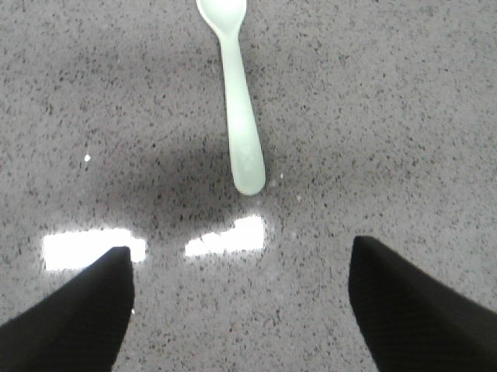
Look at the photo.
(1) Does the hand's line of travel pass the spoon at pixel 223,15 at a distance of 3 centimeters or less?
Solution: No
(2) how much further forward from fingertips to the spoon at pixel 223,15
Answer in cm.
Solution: 16.4 centimeters
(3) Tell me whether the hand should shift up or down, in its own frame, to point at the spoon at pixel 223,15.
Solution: Up
